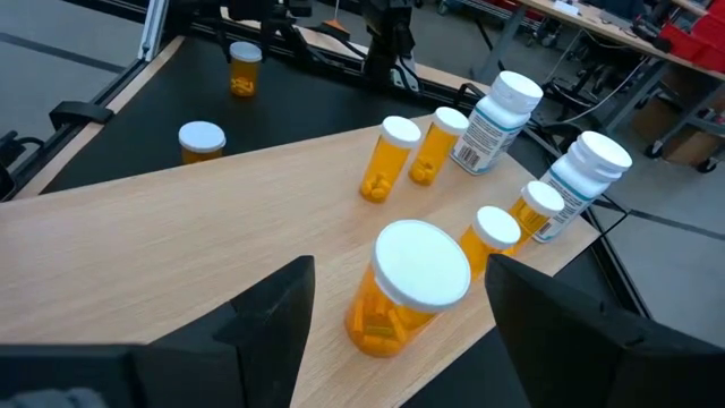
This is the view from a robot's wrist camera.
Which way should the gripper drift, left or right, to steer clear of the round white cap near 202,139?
right
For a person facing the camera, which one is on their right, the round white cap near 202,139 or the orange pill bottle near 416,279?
the round white cap
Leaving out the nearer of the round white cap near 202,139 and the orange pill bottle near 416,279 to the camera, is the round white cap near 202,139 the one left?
yes
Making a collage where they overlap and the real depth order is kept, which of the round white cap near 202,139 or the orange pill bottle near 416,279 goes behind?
the round white cap
